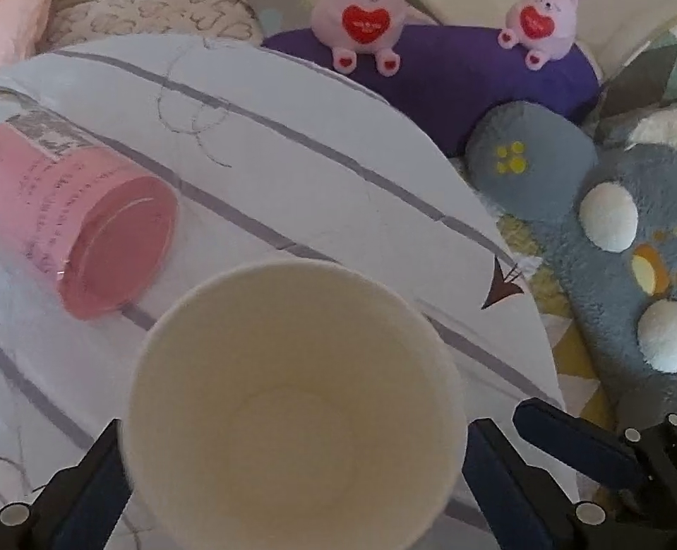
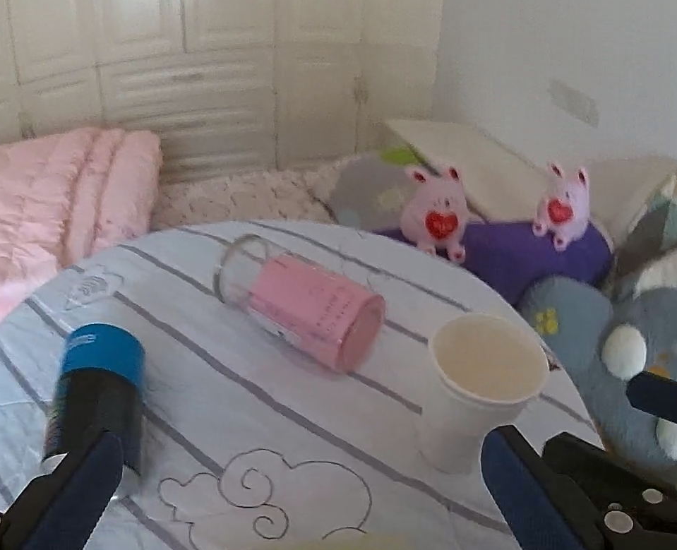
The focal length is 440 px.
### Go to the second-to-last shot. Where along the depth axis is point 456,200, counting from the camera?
about 234 mm

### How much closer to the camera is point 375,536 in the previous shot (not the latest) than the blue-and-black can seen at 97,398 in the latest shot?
148 mm

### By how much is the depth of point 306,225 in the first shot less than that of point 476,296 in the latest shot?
212 mm

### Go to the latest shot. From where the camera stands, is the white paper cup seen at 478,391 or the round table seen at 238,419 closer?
the white paper cup

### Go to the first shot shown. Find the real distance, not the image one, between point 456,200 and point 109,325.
about 189 mm

